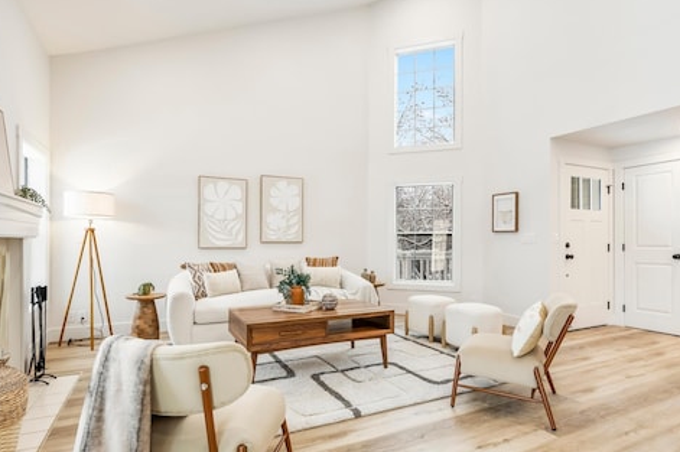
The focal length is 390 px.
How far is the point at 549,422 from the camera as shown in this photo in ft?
7.37

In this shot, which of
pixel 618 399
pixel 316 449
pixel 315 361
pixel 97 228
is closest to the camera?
pixel 316 449

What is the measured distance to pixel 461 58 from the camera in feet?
18.2

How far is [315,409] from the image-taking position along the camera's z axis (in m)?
2.40

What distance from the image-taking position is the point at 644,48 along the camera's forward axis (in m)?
3.78

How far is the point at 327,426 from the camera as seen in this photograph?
221cm

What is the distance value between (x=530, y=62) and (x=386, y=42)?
2.02 metres

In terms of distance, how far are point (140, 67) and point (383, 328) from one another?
13.5 feet

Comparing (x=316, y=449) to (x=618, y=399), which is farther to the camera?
(x=618, y=399)

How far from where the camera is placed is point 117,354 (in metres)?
1.24

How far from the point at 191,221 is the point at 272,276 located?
1.22 metres

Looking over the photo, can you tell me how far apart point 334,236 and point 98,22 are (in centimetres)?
360

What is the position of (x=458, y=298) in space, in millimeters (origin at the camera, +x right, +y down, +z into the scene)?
(1635, 1023, 5386)

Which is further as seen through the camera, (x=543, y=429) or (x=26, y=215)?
(x=26, y=215)

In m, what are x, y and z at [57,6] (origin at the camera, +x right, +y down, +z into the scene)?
(-2.54, -1.95, 3.50)

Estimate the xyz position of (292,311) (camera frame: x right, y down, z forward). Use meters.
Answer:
(-0.40, 0.72, 3.17)

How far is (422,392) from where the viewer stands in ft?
8.83

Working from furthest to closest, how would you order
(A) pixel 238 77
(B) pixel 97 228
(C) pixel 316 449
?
(A) pixel 238 77 → (B) pixel 97 228 → (C) pixel 316 449

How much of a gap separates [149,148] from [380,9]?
385 centimetres

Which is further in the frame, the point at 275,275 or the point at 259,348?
the point at 275,275

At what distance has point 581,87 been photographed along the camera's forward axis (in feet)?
14.1

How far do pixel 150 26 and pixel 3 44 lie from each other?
1703mm

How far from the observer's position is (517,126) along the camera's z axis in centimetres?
495
